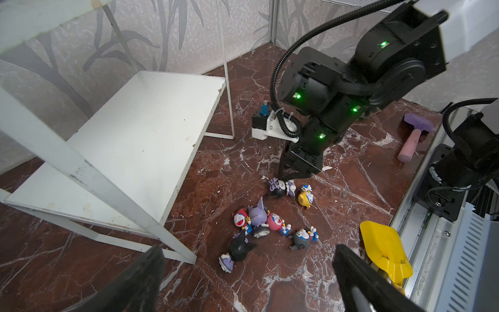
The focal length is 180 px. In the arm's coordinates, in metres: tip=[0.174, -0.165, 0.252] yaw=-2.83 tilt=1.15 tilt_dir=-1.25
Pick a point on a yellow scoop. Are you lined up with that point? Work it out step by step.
Yellow scoop: pixel (385, 251)
Going straight down, the gripper lands at: (249, 290)
Error right in the picture ~ 0.228 m
Error up in the picture ~ 0.044 m
Picture right, in the arm's axes = (cos(yaw), sin(yaw)) = (cos(-2.83), sin(-2.83)) = (-0.952, -0.307)
Picture up, in the arm's axes = (-sin(yaw), cos(yaw)) = (0.307, -0.952)
Move = error right * picture right + error up * picture up = 0.228 * (-0.952, -0.307) + 0.044 * (0.307, -0.952) = (-0.204, -0.112) m
New position = tip + move = (0.174, -0.165) + (-0.204, -0.112) = (-0.030, -0.277) m
Length of the move = sqrt((-0.204)**2 + (-0.112)**2) = 0.233 m
Lined up (within 0.02 m)? 0.233 >= 0.02, so no
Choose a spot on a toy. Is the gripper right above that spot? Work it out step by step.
Toy: pixel (240, 247)
Going straight down, the gripper lands at: (249, 290)
Error right in the picture ~ -0.014 m
Error up in the picture ~ 0.053 m
Picture right, in the arm's axes = (cos(yaw), sin(yaw)) = (cos(-2.83), sin(-2.83)) = (-0.952, -0.307)
Picture up, in the arm's axes = (-sin(yaw), cos(yaw)) = (0.307, -0.952)
Move = error right * picture right + error up * picture up = -0.014 * (-0.952, -0.307) + 0.053 * (0.307, -0.952) = (0.030, -0.046) m
New position = tip + move = (0.174, -0.165) + (0.030, -0.046) = (0.204, -0.211) m
Length of the move = sqrt(0.030**2 + (-0.046)**2) = 0.055 m
Lined up (within 0.02 m)? 0.055 >= 0.02, so no
